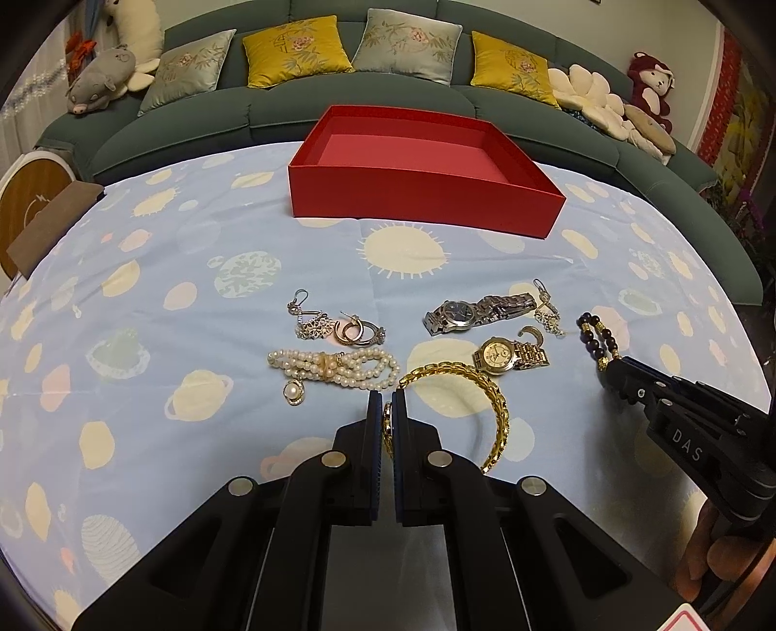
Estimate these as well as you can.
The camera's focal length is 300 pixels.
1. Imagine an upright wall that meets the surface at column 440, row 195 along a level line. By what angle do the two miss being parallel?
1°
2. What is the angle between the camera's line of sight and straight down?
38°
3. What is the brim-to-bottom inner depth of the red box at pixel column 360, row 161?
47 mm
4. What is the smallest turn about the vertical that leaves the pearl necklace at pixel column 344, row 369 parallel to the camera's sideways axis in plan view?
0°
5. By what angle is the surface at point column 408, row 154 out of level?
1°
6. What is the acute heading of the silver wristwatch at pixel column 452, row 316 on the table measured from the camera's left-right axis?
11°
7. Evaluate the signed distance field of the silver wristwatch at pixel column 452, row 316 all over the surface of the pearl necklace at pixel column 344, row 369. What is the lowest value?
28 mm
